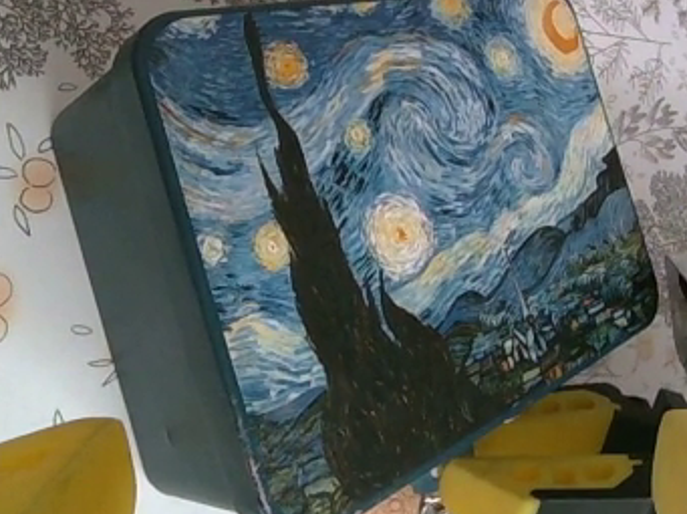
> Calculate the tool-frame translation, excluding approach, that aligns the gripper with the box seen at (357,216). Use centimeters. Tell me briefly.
Move 0.8 centimetres left and 3.1 centimetres down.
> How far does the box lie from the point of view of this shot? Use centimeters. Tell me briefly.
From the lens, the box is about 20.6 centimetres away.
